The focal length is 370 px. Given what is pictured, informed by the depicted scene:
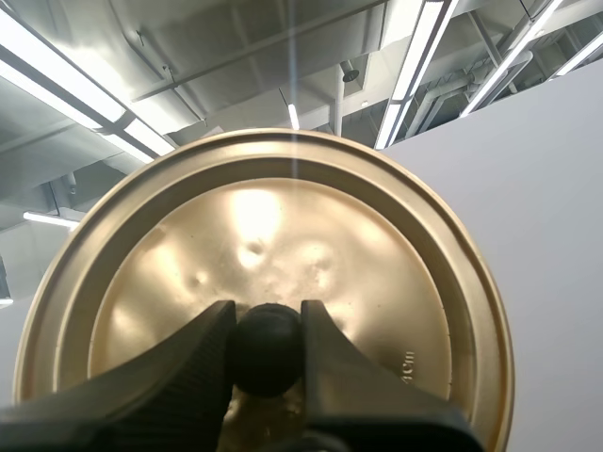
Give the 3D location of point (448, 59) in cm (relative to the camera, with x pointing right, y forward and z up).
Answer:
(117.7, 306.2, 139.4)

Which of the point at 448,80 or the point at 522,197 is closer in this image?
the point at 522,197

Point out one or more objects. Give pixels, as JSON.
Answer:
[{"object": "gold lid", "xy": [283, 226]}]

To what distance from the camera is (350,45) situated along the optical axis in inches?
91.00

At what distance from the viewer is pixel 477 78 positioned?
11.342ft

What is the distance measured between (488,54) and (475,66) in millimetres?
144

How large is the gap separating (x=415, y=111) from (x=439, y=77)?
531mm

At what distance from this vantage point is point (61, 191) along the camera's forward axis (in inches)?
118.40

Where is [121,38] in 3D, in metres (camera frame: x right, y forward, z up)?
(-0.940, 1.821, 0.940)

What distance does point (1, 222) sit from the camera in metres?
2.89

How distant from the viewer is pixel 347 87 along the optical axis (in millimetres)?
2997

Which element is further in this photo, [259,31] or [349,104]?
[349,104]

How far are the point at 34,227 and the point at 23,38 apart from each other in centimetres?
275.8

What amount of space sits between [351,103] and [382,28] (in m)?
0.96

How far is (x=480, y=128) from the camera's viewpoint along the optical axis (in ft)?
1.69

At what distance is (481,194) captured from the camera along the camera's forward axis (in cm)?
47.8

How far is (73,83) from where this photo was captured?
1.13m

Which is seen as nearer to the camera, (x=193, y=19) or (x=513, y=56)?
(x=193, y=19)
